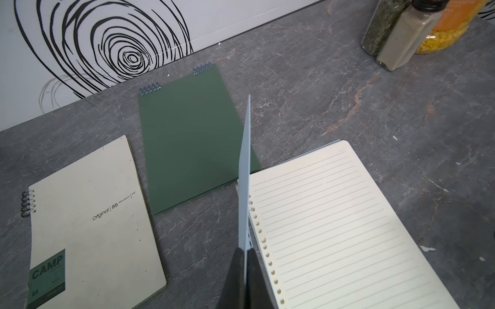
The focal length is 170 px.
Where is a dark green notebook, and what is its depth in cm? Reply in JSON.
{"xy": [192, 144], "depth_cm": 31.8}
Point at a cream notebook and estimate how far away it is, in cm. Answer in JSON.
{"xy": [88, 214], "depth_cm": 28.2}
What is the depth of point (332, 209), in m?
0.245
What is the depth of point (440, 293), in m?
0.196
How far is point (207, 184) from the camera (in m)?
0.283
